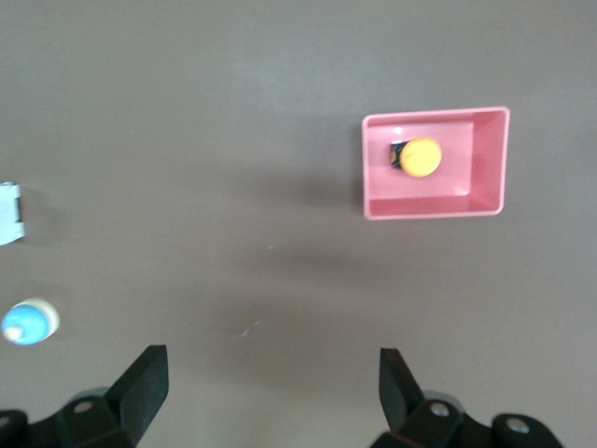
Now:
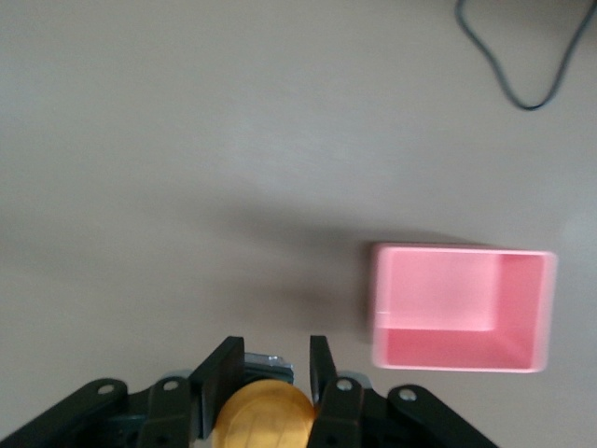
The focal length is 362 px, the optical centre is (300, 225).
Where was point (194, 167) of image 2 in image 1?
[204, 73]
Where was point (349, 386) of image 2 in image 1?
on the gripper
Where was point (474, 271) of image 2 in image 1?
[451, 140]
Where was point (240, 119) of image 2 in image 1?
[237, 24]
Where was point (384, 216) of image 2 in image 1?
[369, 98]
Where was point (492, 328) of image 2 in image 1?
[469, 189]
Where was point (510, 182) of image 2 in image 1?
[480, 55]
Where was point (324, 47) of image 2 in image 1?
out of view
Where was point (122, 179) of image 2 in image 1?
[146, 90]
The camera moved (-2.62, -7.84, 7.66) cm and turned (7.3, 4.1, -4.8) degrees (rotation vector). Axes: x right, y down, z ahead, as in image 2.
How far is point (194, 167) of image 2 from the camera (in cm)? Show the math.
Same point in image 1: (204, 73)
Lens distortion: small
Corrected for the turn = (204, 73) rotated by (-7.3, -4.1, 4.8) degrees = (192, 114)
Disparity in y = 114 - 167 = -53 px
Pixels from centre = 114 - 225 = -111 px
Depth = (focal length * move down - pixels from centre * move ahead) / disparity = (362 * (-7.84) - (-111) * 7.66) / (-53) = (-2838.08 - (-850.26)) / (-53) = -1987.82 / (-53) = 37.5 cm
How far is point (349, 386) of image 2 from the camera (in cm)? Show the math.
Same point in image 1: it moves with the camera, so can't triangulate
Depth by eye ≈ 11.6 cm
